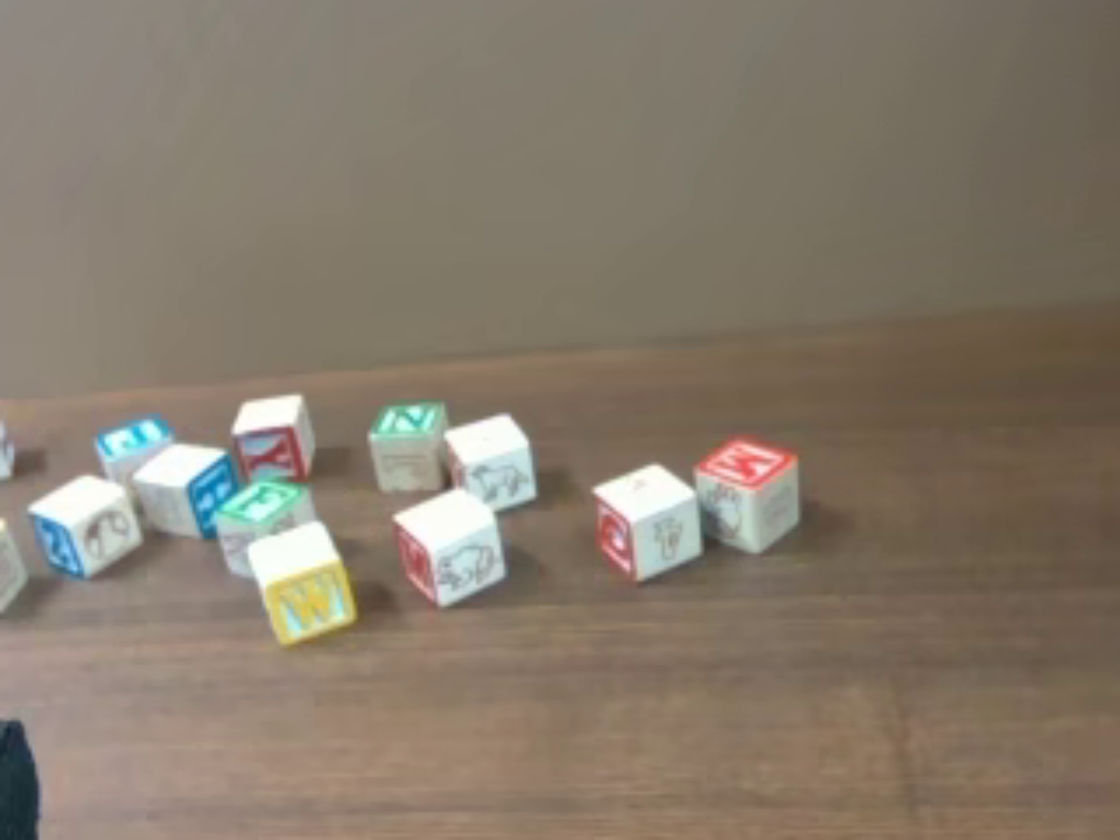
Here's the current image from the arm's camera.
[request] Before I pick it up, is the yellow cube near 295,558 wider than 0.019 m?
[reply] yes
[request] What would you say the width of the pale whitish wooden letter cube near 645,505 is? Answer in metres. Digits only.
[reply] 0.040
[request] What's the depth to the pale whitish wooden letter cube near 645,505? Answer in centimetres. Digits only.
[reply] 42.9
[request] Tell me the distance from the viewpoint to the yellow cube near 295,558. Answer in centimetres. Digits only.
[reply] 42.1
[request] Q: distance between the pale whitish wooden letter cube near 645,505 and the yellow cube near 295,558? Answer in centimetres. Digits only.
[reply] 13.2
